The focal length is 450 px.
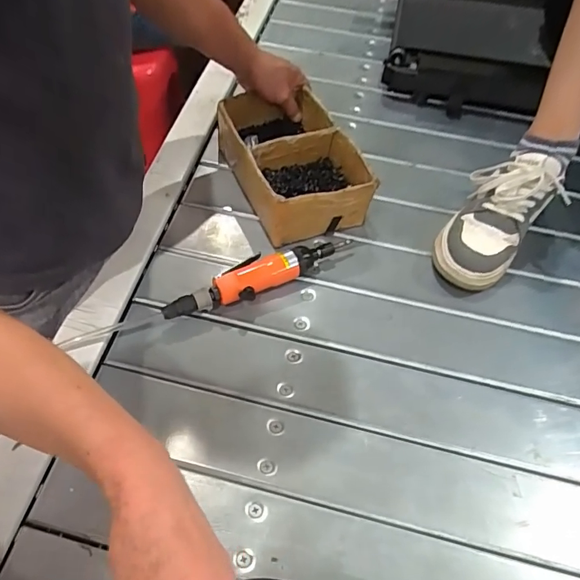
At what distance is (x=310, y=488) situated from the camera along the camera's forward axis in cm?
46.2

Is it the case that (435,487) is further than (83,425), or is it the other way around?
(435,487)

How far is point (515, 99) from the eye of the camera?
0.970 meters

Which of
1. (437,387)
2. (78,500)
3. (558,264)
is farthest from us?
(558,264)

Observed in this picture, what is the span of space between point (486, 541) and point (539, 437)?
15.0 cm

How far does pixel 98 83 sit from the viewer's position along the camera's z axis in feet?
1.472

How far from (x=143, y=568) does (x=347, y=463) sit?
1.084 feet

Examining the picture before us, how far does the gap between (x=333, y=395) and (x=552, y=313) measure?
1.143 feet

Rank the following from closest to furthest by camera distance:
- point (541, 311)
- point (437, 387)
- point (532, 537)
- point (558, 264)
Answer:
point (532, 537) < point (437, 387) < point (541, 311) < point (558, 264)

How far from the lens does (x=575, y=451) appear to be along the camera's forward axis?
1.755 feet

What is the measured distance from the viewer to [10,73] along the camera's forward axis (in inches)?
15.05

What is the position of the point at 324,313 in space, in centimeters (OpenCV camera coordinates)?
(4.3, 3.8, 61.7)

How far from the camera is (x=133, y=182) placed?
0.559m

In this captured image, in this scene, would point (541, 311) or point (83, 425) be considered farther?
point (541, 311)

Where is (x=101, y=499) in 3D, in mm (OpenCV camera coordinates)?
(-199, 221, 418)

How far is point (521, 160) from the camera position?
69.4 centimetres

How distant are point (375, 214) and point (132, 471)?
61.8 cm

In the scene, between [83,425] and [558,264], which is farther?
[558,264]

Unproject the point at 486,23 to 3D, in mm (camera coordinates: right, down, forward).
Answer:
(410, -551, 1144)

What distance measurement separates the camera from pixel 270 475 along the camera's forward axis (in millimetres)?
465

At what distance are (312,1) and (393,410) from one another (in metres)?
1.111

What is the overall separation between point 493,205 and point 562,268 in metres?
0.161

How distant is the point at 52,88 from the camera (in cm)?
41.0
